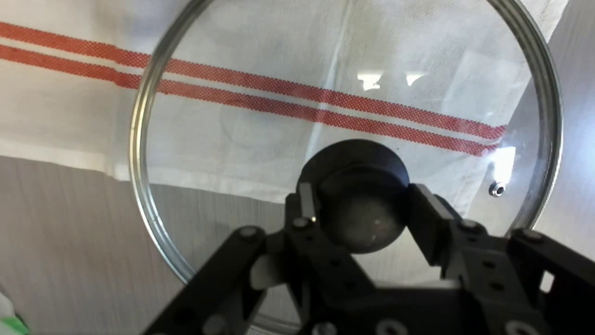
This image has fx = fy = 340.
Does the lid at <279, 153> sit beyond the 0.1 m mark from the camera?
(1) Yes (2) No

1

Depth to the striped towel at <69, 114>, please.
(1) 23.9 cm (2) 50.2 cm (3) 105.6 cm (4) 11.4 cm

1

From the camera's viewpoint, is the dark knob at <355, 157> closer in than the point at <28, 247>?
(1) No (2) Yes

2

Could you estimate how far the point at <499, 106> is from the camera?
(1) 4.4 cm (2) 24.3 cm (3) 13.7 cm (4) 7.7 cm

2

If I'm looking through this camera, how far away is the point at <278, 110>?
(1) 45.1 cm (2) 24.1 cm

2

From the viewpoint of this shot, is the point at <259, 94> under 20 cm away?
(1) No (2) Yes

1

